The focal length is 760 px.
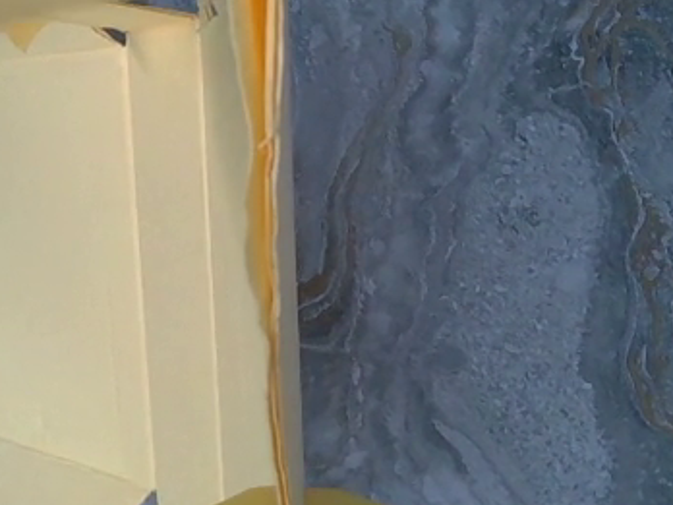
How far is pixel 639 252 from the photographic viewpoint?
288 millimetres

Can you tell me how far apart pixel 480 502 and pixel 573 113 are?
0.495 feet

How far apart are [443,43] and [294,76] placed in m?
0.061

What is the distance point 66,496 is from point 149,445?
0.044m

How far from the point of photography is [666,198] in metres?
0.290

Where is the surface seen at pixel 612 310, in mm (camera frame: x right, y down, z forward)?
(102, 21, 286)

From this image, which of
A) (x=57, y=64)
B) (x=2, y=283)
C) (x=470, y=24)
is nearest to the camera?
(x=57, y=64)

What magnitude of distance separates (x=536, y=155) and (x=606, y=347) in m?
0.076

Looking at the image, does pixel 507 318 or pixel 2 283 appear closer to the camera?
pixel 2 283

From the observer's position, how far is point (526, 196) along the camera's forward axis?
293 mm

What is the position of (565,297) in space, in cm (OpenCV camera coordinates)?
(8.5, 1.7, 28.8)

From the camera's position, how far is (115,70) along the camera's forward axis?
0.210 metres

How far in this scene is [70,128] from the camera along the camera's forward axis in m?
0.221

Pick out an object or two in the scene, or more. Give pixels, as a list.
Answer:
- thin panel (273, 221)

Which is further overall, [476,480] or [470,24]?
[470,24]

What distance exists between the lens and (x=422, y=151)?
0.298 metres

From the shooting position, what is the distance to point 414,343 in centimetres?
28.9

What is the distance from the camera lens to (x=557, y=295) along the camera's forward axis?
28.8cm
